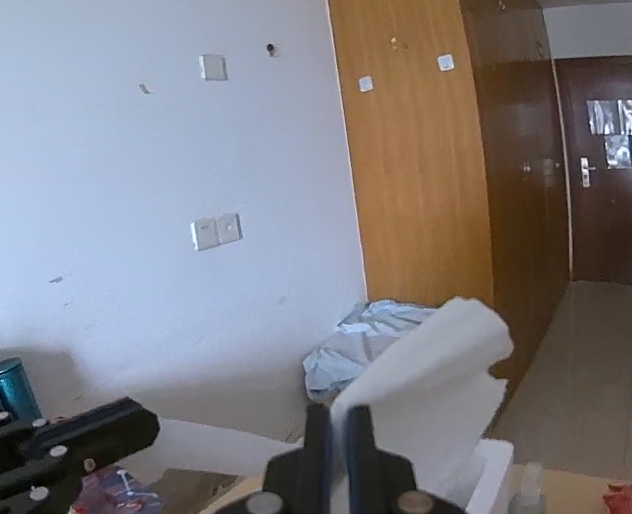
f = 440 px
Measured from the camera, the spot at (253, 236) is 144 cm away.
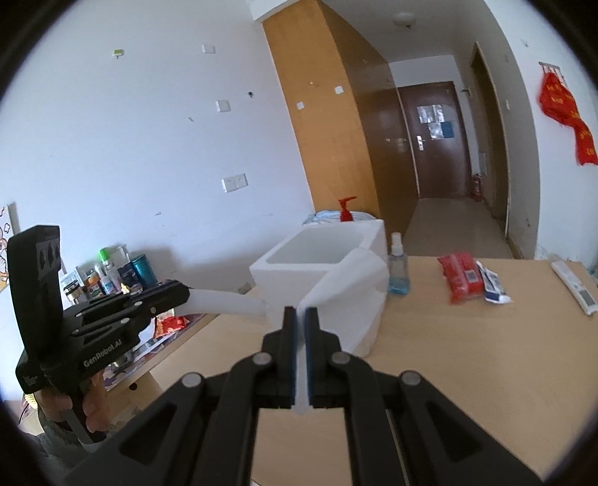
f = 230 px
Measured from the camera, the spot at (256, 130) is 141 cm away.
